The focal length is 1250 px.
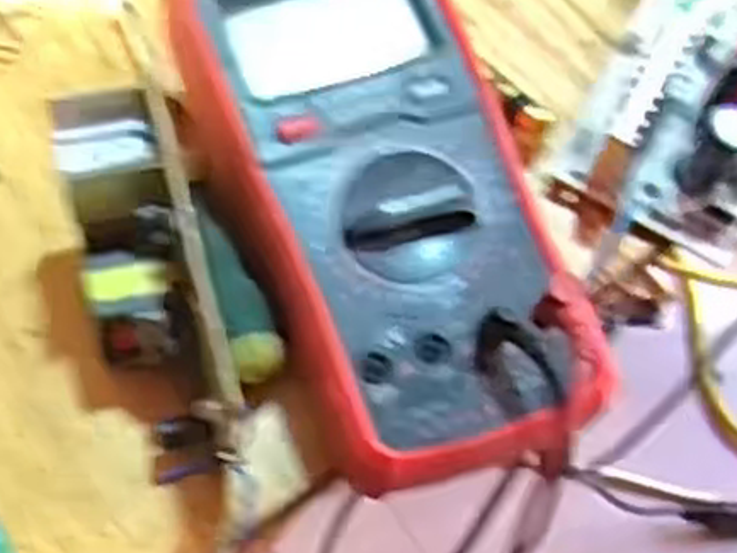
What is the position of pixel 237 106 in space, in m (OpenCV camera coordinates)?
(-0.041, -0.053, 0.392)

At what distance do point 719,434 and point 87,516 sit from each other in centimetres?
71.1

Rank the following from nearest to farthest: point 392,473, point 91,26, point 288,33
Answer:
point 392,473 < point 91,26 < point 288,33

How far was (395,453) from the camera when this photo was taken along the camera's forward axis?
1.178ft

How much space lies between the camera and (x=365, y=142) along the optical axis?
0.396 metres

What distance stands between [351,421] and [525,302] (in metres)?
0.065

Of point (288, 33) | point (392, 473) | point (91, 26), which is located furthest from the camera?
point (288, 33)

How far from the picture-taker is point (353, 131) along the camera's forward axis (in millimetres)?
396

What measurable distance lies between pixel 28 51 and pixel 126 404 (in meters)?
0.146

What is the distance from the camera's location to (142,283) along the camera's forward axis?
1.235ft

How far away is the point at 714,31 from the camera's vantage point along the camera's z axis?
1.543 ft

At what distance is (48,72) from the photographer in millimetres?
455

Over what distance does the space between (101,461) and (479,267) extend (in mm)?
131

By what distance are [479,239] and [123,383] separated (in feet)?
0.397

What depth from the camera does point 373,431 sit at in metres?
0.361

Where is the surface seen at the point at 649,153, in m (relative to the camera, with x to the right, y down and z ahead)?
(0.097, -0.042, 0.446)

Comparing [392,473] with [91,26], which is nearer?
[392,473]

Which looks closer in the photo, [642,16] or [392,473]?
[392,473]

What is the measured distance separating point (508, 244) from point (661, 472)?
67.6 centimetres

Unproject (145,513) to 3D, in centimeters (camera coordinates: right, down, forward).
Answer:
(-6.8, 7.2, 37.5)

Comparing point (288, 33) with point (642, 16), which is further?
point (288, 33)

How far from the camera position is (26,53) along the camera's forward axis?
17.97 inches

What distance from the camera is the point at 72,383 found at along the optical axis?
0.394 meters
